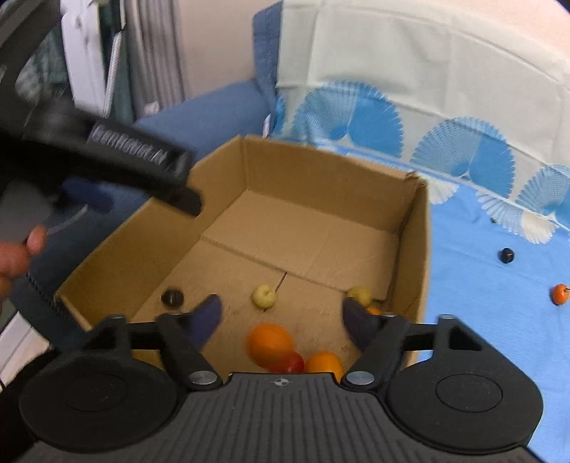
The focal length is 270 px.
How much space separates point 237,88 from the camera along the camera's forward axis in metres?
0.563

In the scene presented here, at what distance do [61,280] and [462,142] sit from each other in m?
0.730

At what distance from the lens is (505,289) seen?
1.005 feet

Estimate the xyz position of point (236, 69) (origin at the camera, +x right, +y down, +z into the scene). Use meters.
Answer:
(-0.157, -0.579, 0.773)

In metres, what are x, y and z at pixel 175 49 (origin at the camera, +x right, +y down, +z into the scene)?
(-0.391, -0.690, 0.737)

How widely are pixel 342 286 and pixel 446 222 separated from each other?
0.270 m

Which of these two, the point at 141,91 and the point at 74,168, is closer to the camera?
the point at 74,168

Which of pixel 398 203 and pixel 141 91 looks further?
pixel 141 91

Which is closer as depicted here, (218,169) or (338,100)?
(218,169)

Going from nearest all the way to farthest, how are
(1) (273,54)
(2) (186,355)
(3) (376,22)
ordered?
(2) (186,355) → (3) (376,22) → (1) (273,54)

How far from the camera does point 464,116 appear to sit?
431 mm

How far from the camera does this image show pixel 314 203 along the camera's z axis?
1.322 ft

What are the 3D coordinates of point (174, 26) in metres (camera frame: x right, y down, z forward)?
(-0.391, -0.770, 0.678)

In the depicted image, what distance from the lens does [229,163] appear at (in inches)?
14.91

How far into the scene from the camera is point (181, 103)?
48.2 centimetres

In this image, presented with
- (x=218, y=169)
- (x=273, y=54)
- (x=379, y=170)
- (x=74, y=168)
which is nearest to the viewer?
(x=74, y=168)

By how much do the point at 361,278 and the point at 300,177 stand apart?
17.1 cm

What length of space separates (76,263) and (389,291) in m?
0.365

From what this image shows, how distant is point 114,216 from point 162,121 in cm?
21.5

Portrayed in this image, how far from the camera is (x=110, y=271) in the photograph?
8.95 inches

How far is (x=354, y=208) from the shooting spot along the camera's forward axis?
1.235ft

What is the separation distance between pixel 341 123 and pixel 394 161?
148 millimetres

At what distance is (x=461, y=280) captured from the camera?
33.1 centimetres
